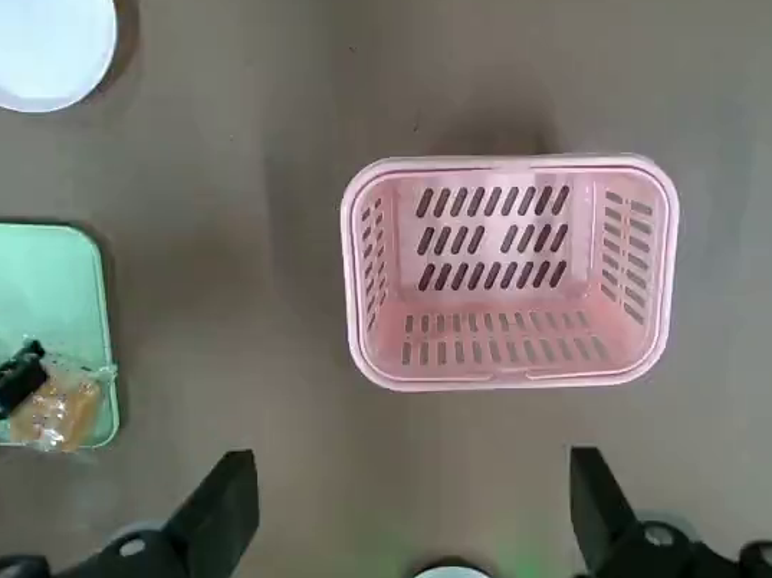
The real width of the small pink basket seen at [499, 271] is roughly 19.5 cm.
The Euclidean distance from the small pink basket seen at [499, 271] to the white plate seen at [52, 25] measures 51.1 cm.
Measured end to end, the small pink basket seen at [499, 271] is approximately 27.4 cm.
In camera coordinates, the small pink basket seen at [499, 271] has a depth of 61.8 cm.
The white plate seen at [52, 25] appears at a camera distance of 53.9 cm.
